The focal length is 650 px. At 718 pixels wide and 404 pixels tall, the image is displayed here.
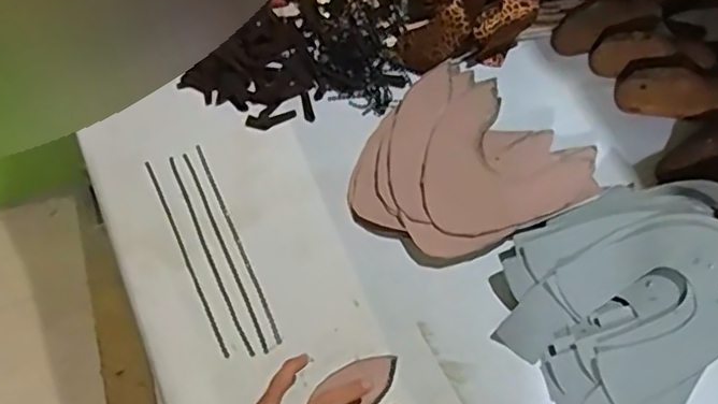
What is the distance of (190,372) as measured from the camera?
2.050 feet

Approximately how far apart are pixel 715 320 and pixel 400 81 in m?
0.405

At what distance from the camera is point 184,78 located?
2.461 ft

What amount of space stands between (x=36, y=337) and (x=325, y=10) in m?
1.193

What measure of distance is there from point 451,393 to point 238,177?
0.320 metres

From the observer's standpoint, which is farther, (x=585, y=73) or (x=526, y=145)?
(x=585, y=73)

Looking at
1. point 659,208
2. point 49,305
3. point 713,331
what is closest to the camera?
point 713,331

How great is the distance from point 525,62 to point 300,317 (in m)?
0.400

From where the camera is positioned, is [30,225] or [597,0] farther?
[30,225]

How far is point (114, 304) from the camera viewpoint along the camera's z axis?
4.662 feet

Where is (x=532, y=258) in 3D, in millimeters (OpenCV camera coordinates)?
(170, 55, 638)

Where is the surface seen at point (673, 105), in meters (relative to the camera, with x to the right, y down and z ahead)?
(0.348, -0.106, 0.721)

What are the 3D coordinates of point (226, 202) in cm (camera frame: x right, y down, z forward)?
(-14.3, 0.1, 70.3)

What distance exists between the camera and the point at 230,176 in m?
0.716

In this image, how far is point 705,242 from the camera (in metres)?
0.581

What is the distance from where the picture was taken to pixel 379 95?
2.478 ft

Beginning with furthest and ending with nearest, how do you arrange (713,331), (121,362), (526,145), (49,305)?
1. (49,305)
2. (121,362)
3. (526,145)
4. (713,331)

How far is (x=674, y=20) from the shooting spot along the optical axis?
31.50 inches

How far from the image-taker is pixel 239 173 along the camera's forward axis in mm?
718

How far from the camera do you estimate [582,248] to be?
0.626 metres

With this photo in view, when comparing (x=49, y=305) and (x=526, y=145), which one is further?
(x=49, y=305)

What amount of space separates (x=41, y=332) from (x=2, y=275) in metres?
0.164

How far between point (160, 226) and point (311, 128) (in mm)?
199
